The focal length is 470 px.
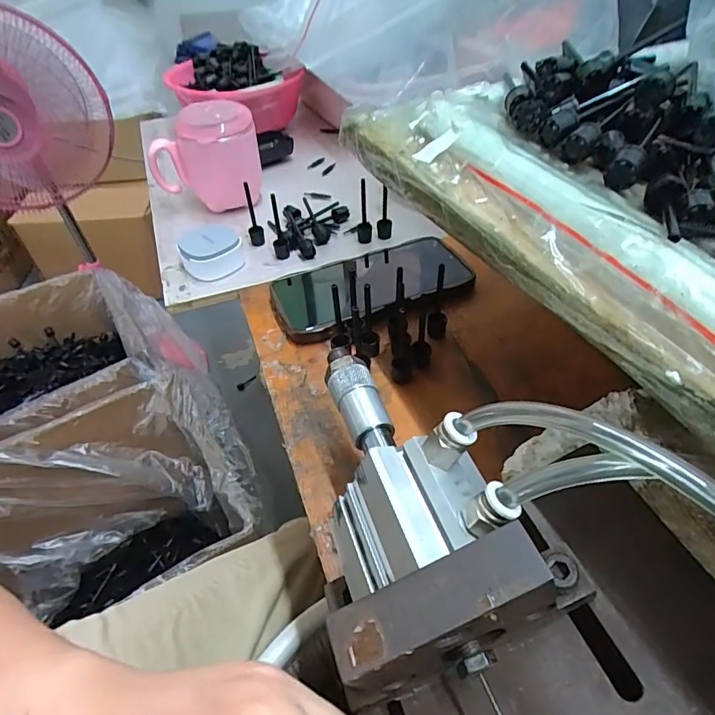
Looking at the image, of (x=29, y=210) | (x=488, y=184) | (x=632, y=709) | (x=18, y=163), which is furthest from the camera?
(x=29, y=210)

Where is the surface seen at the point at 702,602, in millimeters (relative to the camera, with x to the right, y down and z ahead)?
(130, 92, 177)

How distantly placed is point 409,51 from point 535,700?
2.075ft

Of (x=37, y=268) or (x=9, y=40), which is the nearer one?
(x=9, y=40)

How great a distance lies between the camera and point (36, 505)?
690mm

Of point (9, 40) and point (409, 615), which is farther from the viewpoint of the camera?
point (9, 40)

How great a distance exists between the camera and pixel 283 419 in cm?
32.2

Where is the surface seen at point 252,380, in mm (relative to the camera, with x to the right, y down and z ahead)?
(-284, 62, 1275)

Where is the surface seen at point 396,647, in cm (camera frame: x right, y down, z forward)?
(1.2, 8.6, 14.1)

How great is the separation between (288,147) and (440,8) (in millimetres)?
244

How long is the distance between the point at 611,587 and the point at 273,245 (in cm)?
38.2

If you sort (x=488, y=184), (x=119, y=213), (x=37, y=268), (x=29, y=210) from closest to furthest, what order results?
(x=488, y=184), (x=29, y=210), (x=119, y=213), (x=37, y=268)

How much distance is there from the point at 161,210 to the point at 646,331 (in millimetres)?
519

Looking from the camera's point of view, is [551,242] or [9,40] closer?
[551,242]

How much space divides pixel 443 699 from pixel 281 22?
2.202 feet

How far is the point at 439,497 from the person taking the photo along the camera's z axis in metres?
0.179

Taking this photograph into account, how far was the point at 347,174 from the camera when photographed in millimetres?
554

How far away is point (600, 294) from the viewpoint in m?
0.171

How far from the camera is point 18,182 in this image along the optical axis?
84.3 centimetres

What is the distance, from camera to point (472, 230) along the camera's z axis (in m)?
0.224

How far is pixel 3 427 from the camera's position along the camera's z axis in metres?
0.665

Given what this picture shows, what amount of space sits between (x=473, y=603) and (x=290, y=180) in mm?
547

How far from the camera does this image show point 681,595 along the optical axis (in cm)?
18.1
